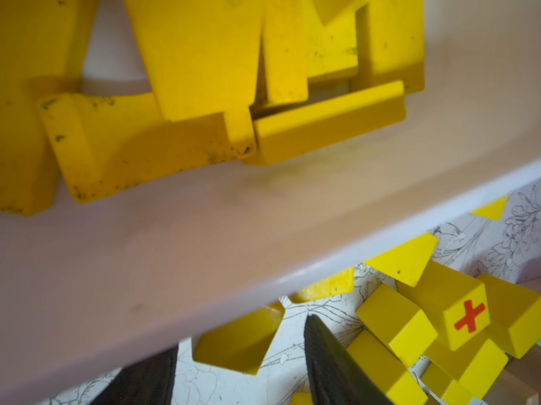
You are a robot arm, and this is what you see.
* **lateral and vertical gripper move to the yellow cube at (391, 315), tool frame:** right by 0.080 m, down by 0.021 m
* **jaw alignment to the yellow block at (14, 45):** left by 0.066 m, up by 0.096 m
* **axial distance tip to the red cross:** 0.018 m
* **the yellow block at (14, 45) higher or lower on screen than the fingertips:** higher
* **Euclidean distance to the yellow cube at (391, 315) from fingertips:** 0.086 m
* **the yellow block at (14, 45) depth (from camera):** 0.065 m
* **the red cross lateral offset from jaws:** right by 0.119 m
